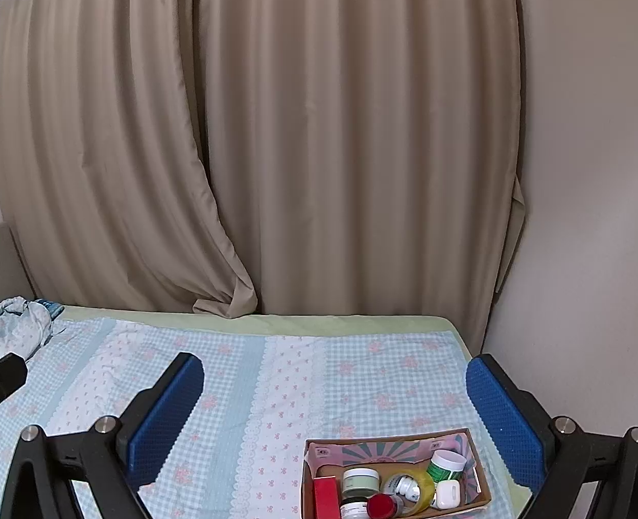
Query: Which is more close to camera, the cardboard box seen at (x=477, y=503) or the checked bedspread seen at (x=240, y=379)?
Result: The cardboard box.
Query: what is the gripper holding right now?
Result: nothing, it's empty
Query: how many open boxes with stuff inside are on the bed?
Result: just one
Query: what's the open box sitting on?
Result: it's on a bed covered with a light blue and white patterned sheet.
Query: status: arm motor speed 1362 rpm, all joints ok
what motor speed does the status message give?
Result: the arm motor speed is 1362 rpm.
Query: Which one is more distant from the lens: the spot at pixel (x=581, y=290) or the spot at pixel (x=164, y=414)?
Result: The spot at pixel (x=581, y=290).
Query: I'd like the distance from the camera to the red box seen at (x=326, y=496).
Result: Roughly 432 millimetres.
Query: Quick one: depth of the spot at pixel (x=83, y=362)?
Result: Roughly 702 millimetres.
